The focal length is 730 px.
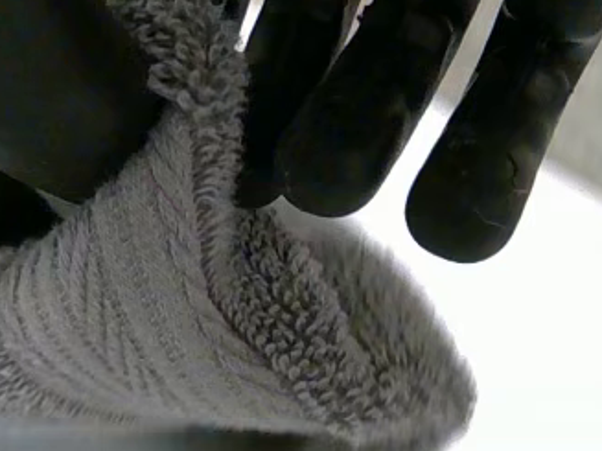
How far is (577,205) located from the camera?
594mm

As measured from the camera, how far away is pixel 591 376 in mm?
400

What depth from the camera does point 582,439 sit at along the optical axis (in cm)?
35.5

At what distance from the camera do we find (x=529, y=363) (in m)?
0.394

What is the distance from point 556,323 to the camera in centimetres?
43.6

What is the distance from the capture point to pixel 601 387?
1.293 feet

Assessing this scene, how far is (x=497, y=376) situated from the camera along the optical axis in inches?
14.80
